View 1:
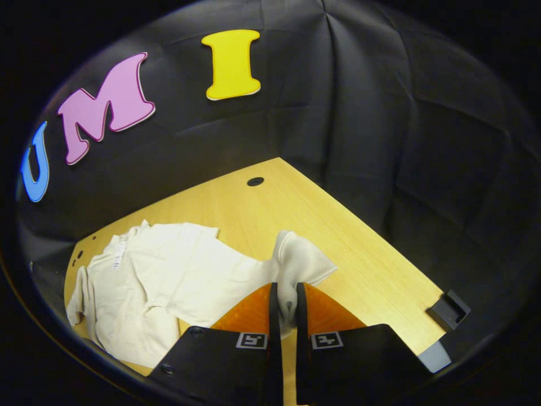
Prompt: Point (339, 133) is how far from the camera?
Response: I'd estimate 54.1 cm.

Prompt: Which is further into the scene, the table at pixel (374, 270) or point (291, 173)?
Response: Point (291, 173), by depth.

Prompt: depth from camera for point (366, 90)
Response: It's about 39.9 cm away.

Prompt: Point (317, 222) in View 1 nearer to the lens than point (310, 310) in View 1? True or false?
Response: False

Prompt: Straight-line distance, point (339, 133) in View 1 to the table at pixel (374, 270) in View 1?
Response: The distance is about 50.5 cm.

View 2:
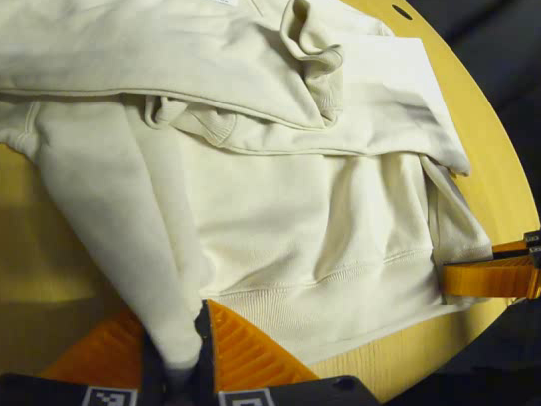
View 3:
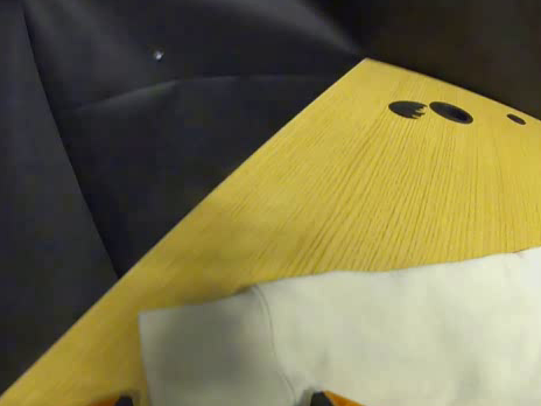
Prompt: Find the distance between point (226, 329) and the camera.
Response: 15.8 cm or so.

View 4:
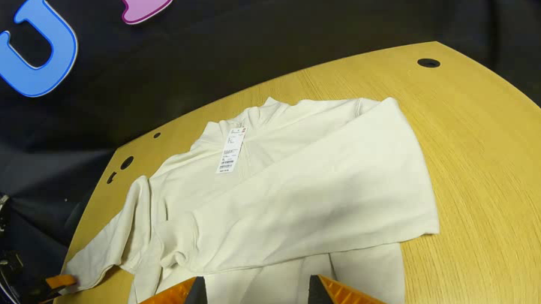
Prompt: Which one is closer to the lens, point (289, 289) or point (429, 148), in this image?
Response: That's point (289, 289).

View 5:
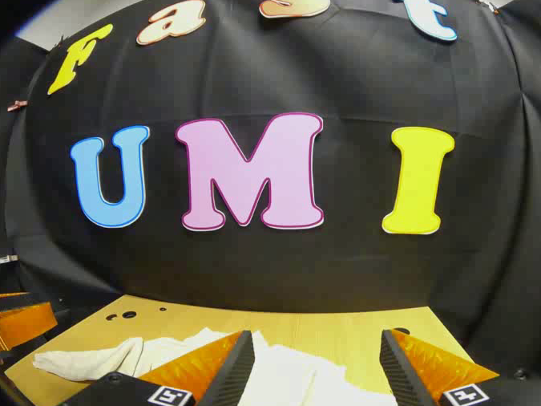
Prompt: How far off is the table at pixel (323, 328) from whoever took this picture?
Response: Estimated at 61.4 cm.

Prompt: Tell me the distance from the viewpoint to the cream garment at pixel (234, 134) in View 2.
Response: Roughly 18.3 cm from the viewpoint.

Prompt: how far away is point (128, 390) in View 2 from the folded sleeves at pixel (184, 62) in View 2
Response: My estimate is 18.7 cm.

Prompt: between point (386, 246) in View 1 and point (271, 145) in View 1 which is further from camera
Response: Point (271, 145) in View 1, I'd say.

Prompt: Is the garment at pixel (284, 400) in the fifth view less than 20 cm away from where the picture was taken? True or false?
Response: False

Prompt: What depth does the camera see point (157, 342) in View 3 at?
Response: Around 15.1 cm.

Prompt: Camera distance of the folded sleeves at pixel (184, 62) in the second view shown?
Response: 17.0 cm or so.

